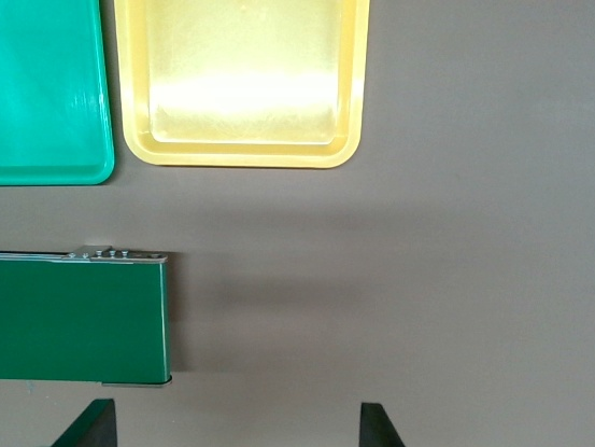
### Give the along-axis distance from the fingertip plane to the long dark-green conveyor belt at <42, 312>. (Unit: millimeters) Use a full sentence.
The along-axis distance from the fingertips to the long dark-green conveyor belt at <42, 312> works out to 311 millimetres.

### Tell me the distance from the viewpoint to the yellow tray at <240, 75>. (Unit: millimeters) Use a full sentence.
Looking through the camera, the yellow tray at <240, 75> is about 471 millimetres away.

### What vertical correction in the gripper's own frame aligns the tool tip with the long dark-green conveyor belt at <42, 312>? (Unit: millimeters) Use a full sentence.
The up/down offset of the long dark-green conveyor belt at <42, 312> from the tool axis, in the gripper frame, is 36 millimetres down.

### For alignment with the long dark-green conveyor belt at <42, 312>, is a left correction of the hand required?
Yes

